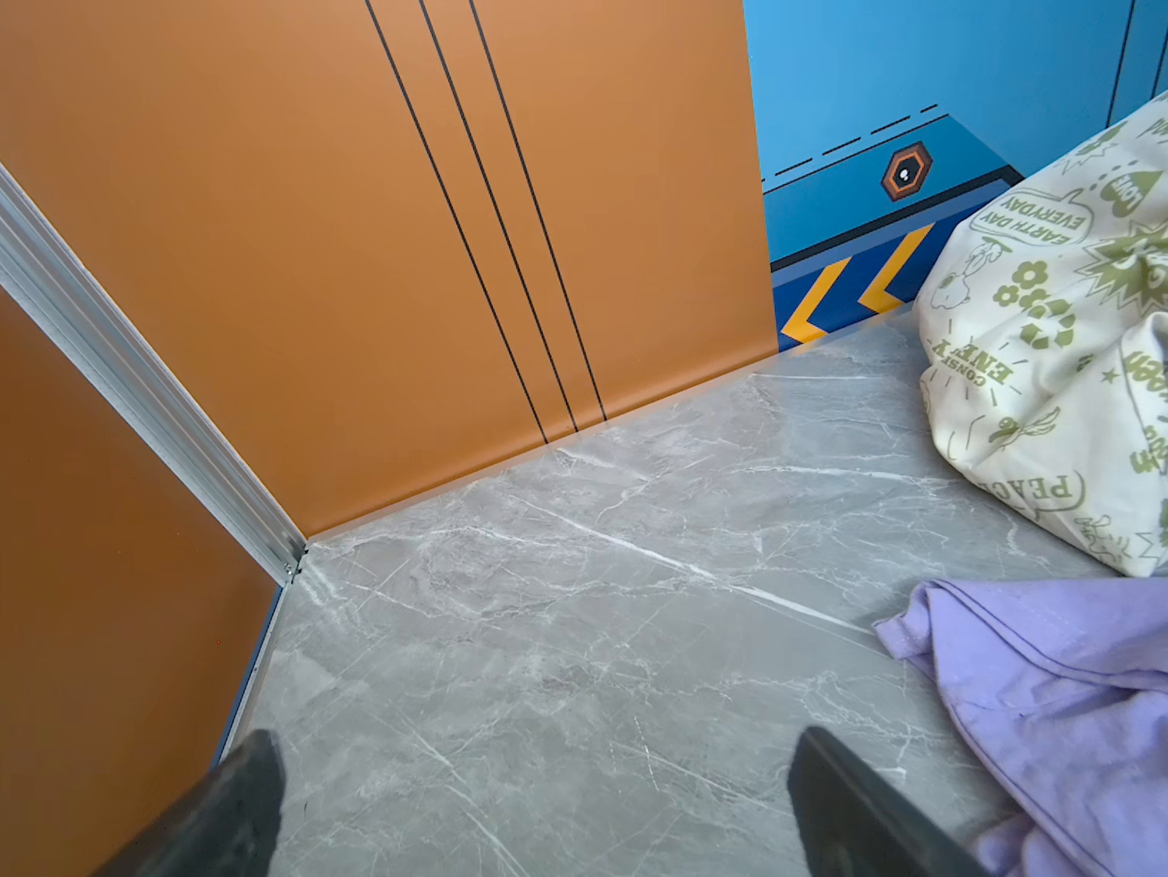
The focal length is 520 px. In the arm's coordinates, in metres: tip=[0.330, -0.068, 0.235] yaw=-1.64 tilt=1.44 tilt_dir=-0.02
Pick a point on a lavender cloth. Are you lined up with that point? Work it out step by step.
Lavender cloth: pixel (1123, 694)
Going straight down, the gripper lands: below the image
Error right in the image ≈ 0.209 m
Error up in the image ≈ 0.087 m
Image right, in the arm's axes = (cos(yaw), sin(yaw)) = (cos(-1.64), sin(-1.64)) = (-0.069, -0.998)
Image up, in the arm's axes = (-sin(yaw), cos(yaw)) = (0.998, -0.069)
Move = error right × image right + error up × image up = 0.209 × (-0.069, -0.998) + 0.087 × (0.998, -0.069) = (0.072, -0.215) m
Target = tip + move = (0.330, -0.068) + (0.072, -0.215) = (0.402, -0.283) m
Length of the move = √(0.072² + (-0.215)²) = 0.227 m
Lined up (within 0.02 m)? 0.227 ≥ 0.02, so no
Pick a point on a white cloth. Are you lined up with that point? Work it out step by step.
White cloth: pixel (1113, 300)
Going straight down, the gripper lands: below the image
Error right in the image ≈ 0.317 m
Error up in the image ≈ 0.252 m
Image right, in the arm's axes = (cos(yaw), sin(yaw)) = (cos(-1.64), sin(-1.64)) = (-0.069, -0.998)
Image up, in the arm's axes = (-sin(yaw), cos(yaw)) = (0.998, -0.069)
Move = error right × image right + error up × image up = 0.317 × (-0.069, -0.998) + 0.252 × (0.998, -0.069) = (0.230, -0.334) m
Target = tip + move = (0.330, -0.068) + (0.230, -0.334) = (0.560, -0.402) m
Length of the move = √(0.230² + (-0.334)²) = 0.406 m
Lined up (within 0.02 m)? 0.406 ≥ 0.02, so no
